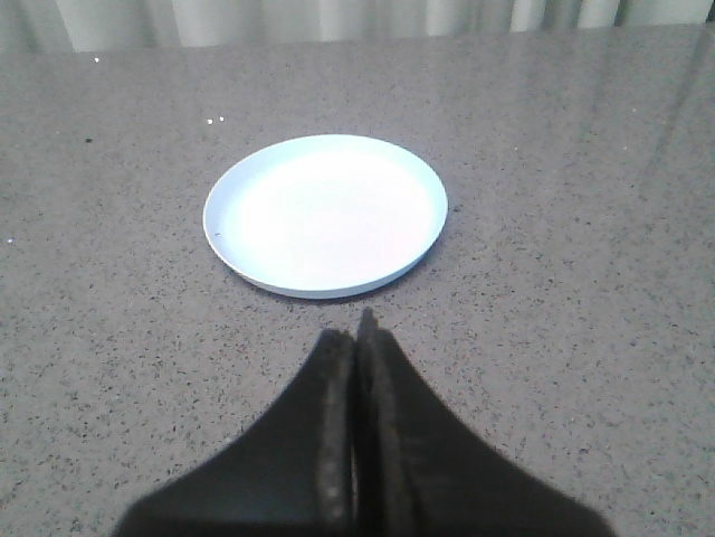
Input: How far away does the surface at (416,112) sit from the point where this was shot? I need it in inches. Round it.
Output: 22 inches from the camera.
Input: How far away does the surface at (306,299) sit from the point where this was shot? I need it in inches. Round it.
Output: 15 inches from the camera.
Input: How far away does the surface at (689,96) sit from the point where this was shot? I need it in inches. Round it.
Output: 22 inches from the camera.
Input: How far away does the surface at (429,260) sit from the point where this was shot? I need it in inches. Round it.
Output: 16 inches from the camera.
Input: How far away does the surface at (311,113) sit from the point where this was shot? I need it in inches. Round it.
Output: 22 inches from the camera.
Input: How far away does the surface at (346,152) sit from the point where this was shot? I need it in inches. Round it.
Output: 19 inches from the camera.
